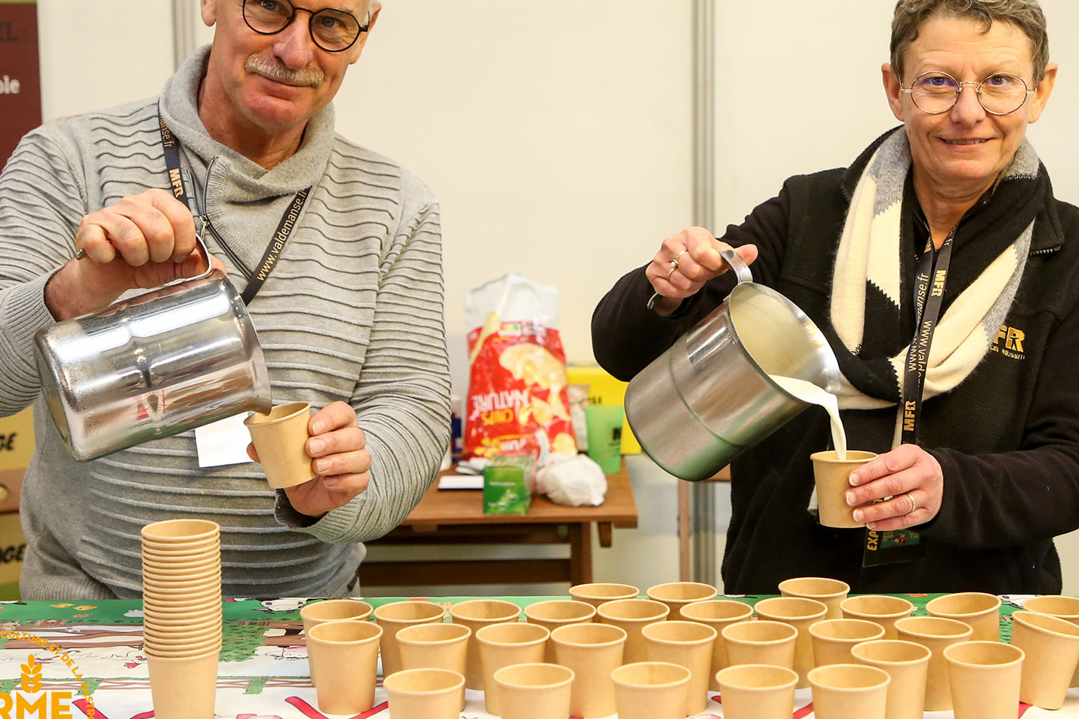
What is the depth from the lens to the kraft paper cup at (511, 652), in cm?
125.2
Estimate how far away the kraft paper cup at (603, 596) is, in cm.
146.0
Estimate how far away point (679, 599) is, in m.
1.47
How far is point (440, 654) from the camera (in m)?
1.24
